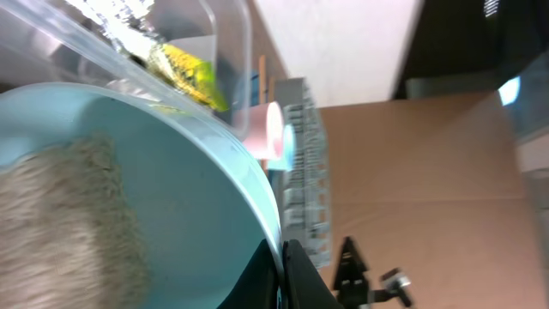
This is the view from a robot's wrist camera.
Which is farther away in this picture, the spot at pixel x=404, y=287 or the spot at pixel x=352, y=152? Format: JSON
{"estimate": "spot at pixel x=352, y=152"}
Looking at this photo, what's the depth of the spot at pixel x=357, y=112 in metres? No need to be exact. Format: JSON
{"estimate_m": 1.17}
how much behind the spot at pixel x=73, y=123 is the spot at pixel x=508, y=172
Answer in metres. No need to be exact. Format: JSON
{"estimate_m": 0.87}
Give an estimate of the distance between the spot at pixel x=508, y=172 and the spot at pixel x=404, y=287. Answer in metres. No need to be exact. Format: JSON
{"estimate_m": 0.80}
What is the depth value of the spot at pixel x=21, y=77 in metres? No need to be exact. Format: JSON
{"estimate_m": 0.15}
From the camera, how far is the spot at pixel x=50, y=39 in metres? No need to be exact. Format: JSON
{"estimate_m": 0.17}
